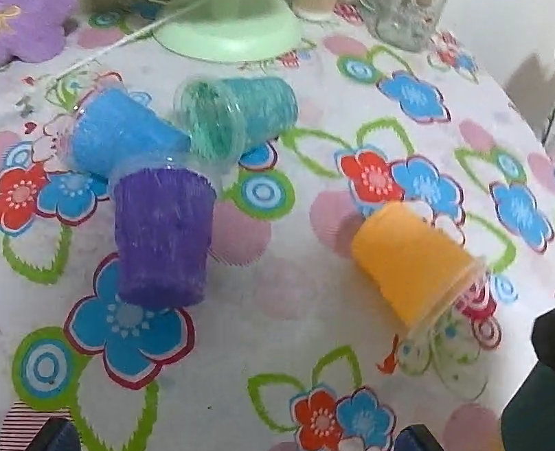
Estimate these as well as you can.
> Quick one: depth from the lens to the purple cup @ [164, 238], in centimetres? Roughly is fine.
The depth is 23 cm.
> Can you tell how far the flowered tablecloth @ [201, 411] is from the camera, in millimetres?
That's 234 mm.
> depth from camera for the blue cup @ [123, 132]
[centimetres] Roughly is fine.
I'd estimate 28 cm.
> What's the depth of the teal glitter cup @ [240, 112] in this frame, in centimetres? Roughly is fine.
I'd say 29 cm.
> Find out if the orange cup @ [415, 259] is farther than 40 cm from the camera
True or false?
false
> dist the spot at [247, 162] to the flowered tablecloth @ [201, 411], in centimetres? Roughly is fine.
About 20 cm.
